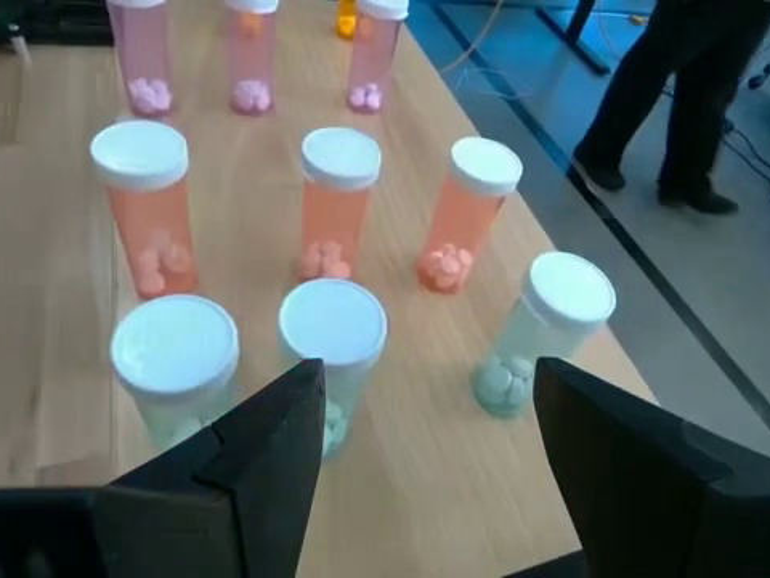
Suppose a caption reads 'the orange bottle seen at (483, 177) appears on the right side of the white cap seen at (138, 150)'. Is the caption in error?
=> no
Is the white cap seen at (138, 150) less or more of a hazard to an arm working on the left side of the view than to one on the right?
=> more
